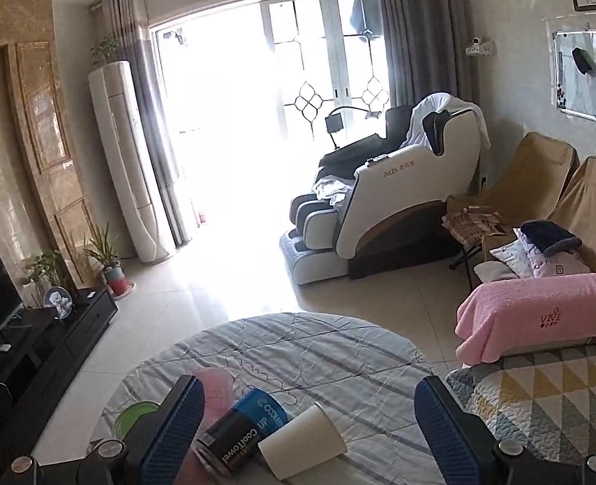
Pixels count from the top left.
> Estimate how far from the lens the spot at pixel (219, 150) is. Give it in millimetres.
3069 millimetres.
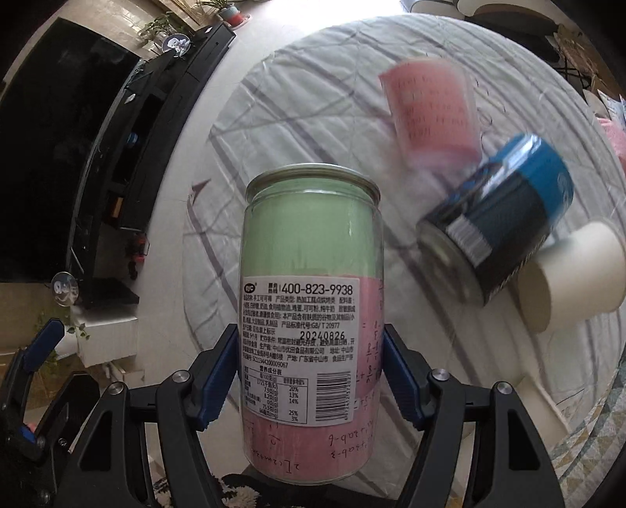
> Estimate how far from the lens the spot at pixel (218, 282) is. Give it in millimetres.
198 millimetres.
